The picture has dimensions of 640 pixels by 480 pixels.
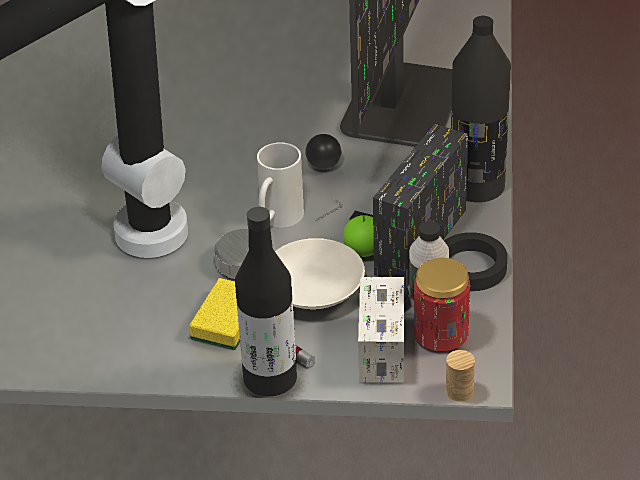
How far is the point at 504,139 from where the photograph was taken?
2640 mm

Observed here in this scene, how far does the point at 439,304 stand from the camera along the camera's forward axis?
7.805ft

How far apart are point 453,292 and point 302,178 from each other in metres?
0.472

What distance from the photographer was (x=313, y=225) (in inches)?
104.96

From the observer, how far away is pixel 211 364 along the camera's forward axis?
2.441 meters

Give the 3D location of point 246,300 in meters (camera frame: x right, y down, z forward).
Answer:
(-0.098, 0.081, 2.279)

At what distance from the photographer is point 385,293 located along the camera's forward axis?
7.947 feet

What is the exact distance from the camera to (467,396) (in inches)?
93.22

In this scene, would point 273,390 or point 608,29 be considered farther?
point 608,29

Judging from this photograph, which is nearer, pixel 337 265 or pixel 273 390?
pixel 273 390

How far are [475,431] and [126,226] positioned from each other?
1.238 metres

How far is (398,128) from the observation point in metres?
2.832

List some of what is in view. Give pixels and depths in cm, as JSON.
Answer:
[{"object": "monitor", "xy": [403, 83], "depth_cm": 290.2}, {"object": "bottle", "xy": [482, 109], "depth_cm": 257.7}]

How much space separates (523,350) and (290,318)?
5.079ft

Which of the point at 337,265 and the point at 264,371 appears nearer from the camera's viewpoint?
the point at 264,371

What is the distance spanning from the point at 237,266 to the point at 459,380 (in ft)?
1.338

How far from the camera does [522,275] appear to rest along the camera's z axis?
3971 millimetres

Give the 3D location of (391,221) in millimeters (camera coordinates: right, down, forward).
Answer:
(104, -27, 2485)
